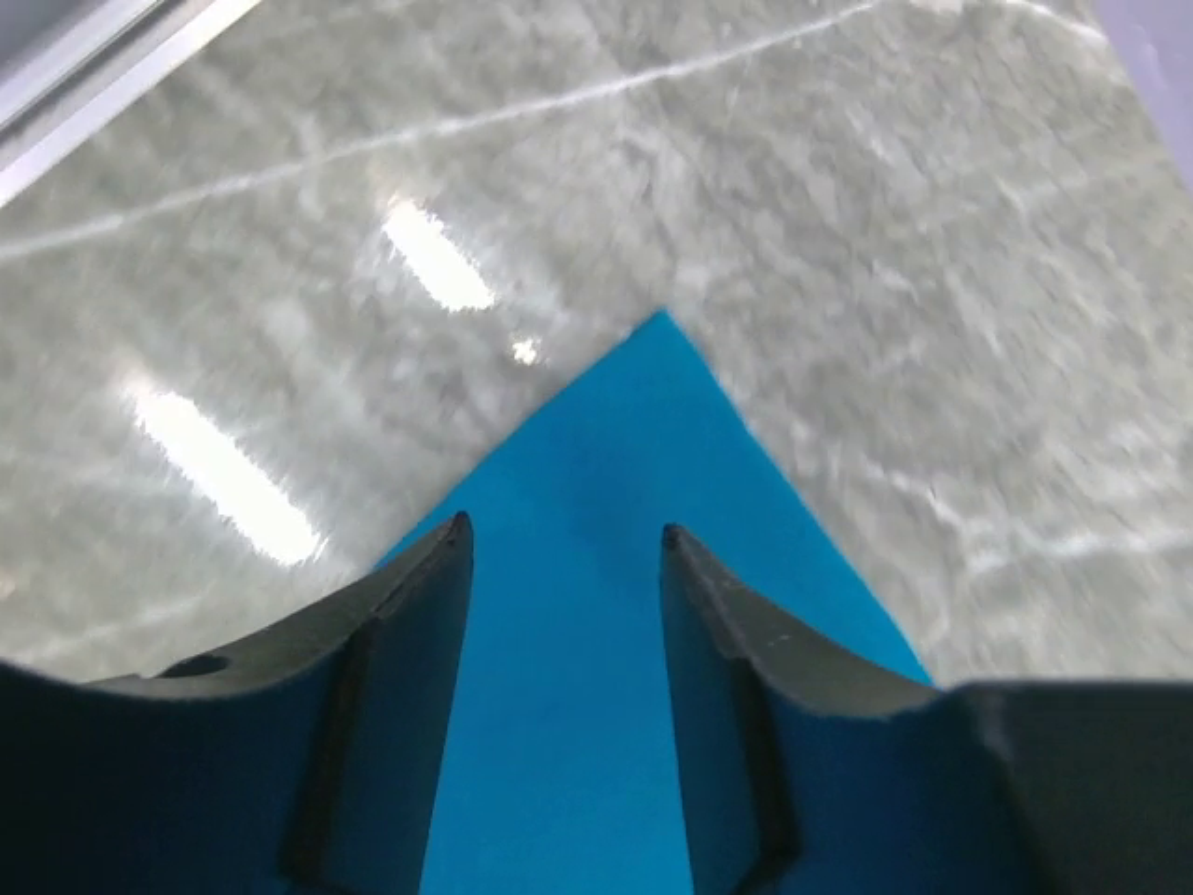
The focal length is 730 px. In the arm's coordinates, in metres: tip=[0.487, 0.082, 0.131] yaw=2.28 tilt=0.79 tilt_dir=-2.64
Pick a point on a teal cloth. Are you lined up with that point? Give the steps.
Teal cloth: pixel (556, 802)
Where the gripper would land if lowered vertically: (513, 465)
Gap right in the picture ~ 0.016 m
Gap up in the picture ~ -0.131 m
Picture right, in the arm's axes = (cos(yaw), sin(yaw)) = (cos(2.28), sin(2.28)) = (-0.651, 0.759)
Picture up, in the arm's axes = (-sin(yaw), cos(yaw)) = (-0.759, -0.651)
Move = gap right * picture right + gap up * picture up = 0.016 * (-0.651, 0.759) + (-0.131) * (-0.759, -0.651) = (0.089, 0.097) m
New position = tip + move = (0.487, 0.082) + (0.089, 0.097) = (0.576, 0.179) m
Distance to move = sqrt(0.089**2 + 0.097**2) = 0.132 m
Lined up (within 0.02 m)? 0.132 >= 0.02, so no
